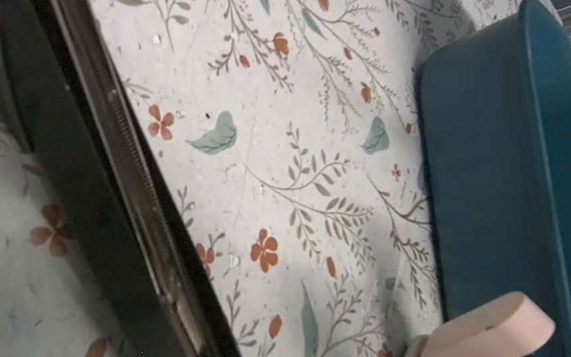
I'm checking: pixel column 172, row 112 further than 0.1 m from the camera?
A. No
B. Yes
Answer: B
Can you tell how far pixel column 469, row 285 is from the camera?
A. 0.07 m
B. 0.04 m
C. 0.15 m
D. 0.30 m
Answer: D
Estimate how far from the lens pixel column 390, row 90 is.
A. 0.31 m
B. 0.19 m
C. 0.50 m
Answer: A
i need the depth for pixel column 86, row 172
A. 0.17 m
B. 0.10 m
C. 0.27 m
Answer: B
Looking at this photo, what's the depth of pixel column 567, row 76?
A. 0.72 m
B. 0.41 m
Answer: B
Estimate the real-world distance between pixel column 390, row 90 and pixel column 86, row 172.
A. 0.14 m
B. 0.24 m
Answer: B
